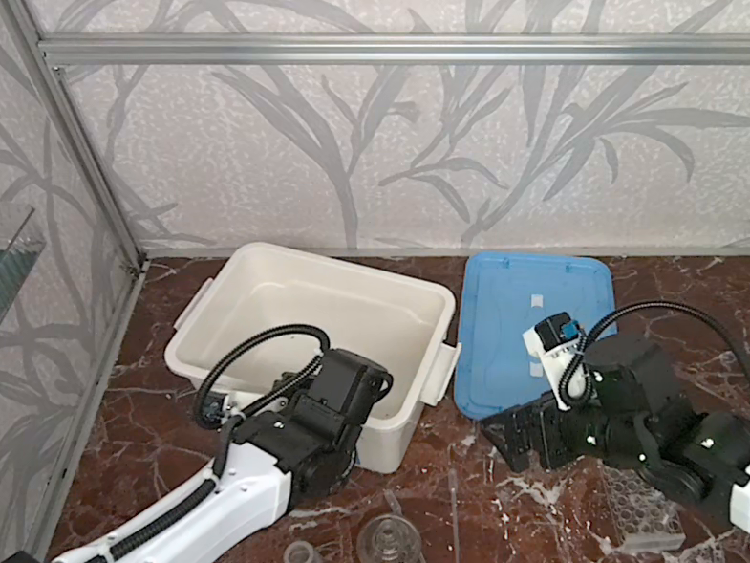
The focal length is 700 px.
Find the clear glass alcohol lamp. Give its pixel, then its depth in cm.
(389, 545), 84.7 cm
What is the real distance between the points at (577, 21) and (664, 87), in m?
0.176
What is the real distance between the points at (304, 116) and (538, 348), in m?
0.579
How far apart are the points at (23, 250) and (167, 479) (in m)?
0.367
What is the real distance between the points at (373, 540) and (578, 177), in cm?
67.0
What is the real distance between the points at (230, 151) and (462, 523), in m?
0.673
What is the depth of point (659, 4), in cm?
95.0
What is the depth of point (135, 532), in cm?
47.4
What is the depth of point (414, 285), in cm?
96.8
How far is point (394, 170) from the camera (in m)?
1.156
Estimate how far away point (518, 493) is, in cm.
95.1
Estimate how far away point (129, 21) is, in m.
0.949
